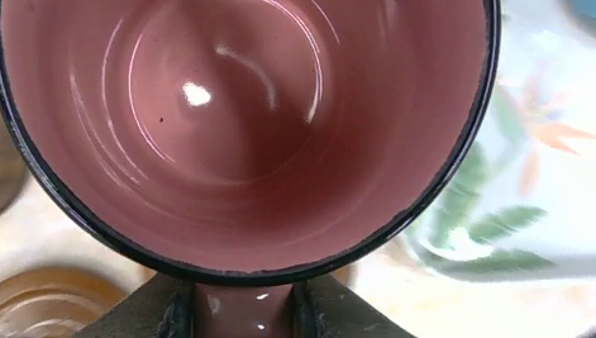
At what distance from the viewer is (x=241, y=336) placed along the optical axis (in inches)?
4.16

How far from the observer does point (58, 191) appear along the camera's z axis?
8.6 centimetres

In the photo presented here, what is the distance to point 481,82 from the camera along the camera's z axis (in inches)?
3.81

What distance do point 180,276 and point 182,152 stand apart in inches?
2.04

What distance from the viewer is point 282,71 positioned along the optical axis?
0.141 metres

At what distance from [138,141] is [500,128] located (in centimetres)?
22.8

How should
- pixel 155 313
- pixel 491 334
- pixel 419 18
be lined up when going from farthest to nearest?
pixel 491 334 → pixel 419 18 → pixel 155 313

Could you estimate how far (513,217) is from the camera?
0.988 feet

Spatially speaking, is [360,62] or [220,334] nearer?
[220,334]

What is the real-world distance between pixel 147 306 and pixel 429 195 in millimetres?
52

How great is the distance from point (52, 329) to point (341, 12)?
8.84 inches

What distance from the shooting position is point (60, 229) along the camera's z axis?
0.278 m

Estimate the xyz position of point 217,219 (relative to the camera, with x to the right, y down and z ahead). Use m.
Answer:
(-0.018, 0.011, 0.118)

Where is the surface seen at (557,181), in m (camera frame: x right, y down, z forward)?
(0.137, 0.007, 0.305)

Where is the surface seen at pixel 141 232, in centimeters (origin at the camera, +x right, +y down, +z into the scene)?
(-2.8, 1.1, 9.5)

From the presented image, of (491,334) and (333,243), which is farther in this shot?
(491,334)

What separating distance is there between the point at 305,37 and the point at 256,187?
0.132 feet

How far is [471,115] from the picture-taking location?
97 millimetres

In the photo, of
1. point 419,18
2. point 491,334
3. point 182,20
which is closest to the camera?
point 419,18

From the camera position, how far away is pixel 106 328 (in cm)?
8.2

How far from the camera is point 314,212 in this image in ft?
0.377

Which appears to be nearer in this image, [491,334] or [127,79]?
[127,79]

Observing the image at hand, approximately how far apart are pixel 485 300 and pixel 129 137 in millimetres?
235
